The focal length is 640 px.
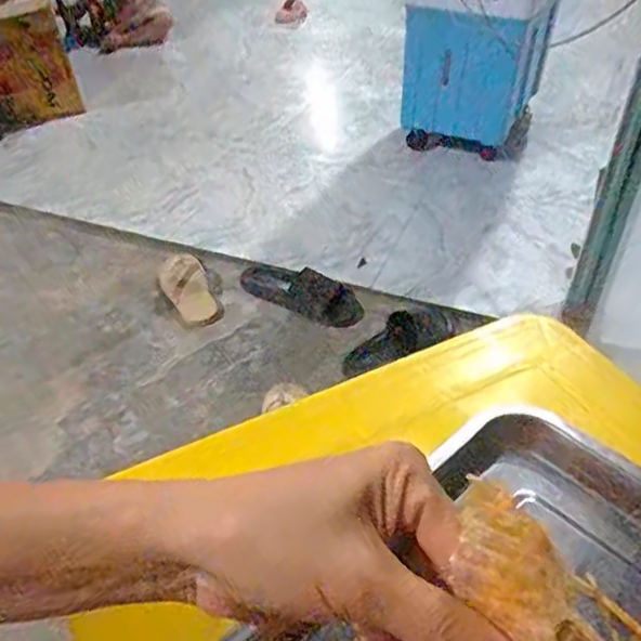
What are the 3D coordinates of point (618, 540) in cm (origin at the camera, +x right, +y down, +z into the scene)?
(18.1, 13.4, 38.9)

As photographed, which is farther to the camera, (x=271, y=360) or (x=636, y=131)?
(x=271, y=360)

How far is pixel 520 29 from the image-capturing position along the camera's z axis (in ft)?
5.354

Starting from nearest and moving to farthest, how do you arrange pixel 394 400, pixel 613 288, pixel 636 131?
pixel 394 400 < pixel 636 131 < pixel 613 288

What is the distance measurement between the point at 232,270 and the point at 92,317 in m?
0.316

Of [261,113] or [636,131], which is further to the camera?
[261,113]

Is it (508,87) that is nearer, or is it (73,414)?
(73,414)

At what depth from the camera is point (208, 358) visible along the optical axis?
1.306m

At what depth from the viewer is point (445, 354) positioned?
1.652 feet

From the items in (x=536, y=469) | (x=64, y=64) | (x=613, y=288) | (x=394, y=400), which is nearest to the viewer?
(x=536, y=469)

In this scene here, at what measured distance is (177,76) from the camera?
237.5 cm

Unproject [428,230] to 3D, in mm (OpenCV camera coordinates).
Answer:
(268, -225, 1596)

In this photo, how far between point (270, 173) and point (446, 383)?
54.01 inches

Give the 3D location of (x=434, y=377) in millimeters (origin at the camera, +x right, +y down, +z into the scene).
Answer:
(89, 44, 501)

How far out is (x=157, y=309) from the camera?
1409mm

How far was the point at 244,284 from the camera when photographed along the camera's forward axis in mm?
1418

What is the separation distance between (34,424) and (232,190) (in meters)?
0.802

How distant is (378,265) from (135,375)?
0.584 m

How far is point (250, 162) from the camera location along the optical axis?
5.984 ft

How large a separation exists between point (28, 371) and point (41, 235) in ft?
1.303

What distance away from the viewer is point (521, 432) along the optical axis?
1.377ft

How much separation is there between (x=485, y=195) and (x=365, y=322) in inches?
24.44

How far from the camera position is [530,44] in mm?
1689
